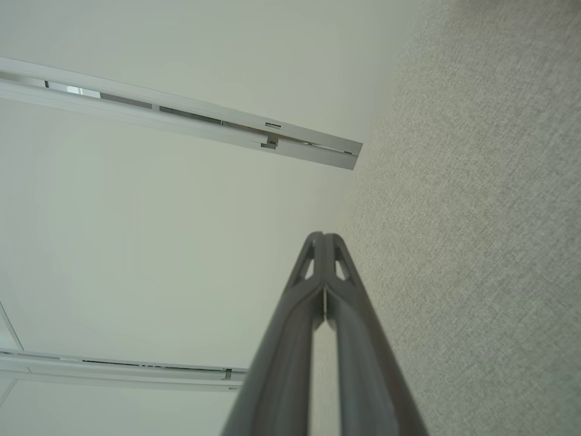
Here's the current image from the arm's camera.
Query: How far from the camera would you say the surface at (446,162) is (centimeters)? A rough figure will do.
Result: Close to 20 centimeters.
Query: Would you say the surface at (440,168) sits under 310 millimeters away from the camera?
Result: yes
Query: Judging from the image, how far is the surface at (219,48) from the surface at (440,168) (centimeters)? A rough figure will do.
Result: Estimated: 48 centimeters.
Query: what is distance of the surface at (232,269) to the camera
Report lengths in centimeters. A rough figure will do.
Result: It's about 77 centimeters away.
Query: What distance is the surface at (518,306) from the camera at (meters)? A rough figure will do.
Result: It's 0.14 meters away.
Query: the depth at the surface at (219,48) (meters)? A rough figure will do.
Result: I'd say 0.53 meters.
